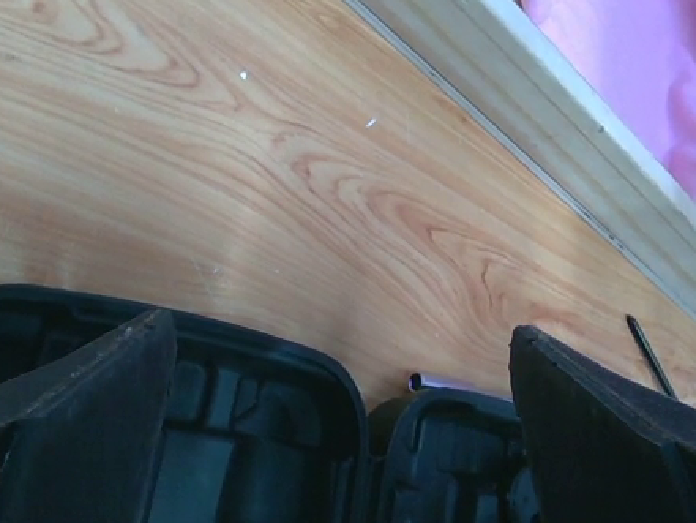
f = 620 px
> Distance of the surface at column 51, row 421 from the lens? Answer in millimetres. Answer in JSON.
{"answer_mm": 88}
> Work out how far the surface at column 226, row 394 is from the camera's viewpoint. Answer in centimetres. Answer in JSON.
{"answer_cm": 20.6}
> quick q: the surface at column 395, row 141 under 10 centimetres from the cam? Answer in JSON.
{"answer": false}
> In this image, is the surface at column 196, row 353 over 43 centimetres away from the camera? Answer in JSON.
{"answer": false}
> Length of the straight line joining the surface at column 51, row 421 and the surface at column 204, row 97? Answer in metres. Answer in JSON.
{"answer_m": 0.164}
